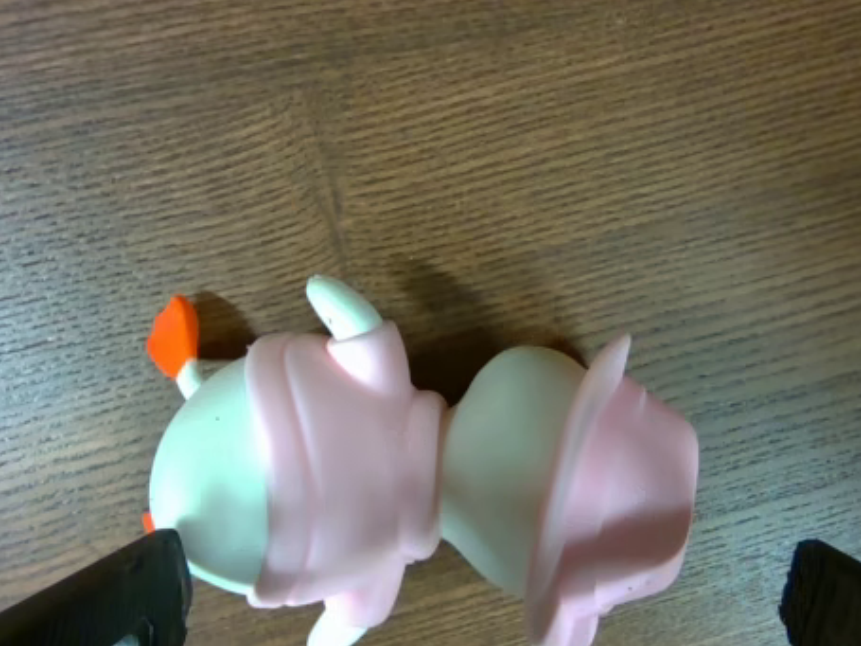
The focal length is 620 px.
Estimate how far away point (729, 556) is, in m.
0.168
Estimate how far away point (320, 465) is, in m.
0.109
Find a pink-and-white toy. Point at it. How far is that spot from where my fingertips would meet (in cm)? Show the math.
Where the fingertips would meet: at (496, 562), depth ≈ 9.5 cm
Pink-and-white toy: at (324, 470), depth ≈ 10.9 cm
Ahead = object depth − fingertip depth = 10.9 − 9.5 = 1.4 cm
Right of the fingertips ≈ -3.1 cm
Down from the fingertips ≈ -1.1 cm
Straight-line distance = √(ahead² + right² + down²) = √(1.4² + (-3.1)² + (-1.1)²) = 3.6 cm
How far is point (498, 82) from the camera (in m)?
0.146
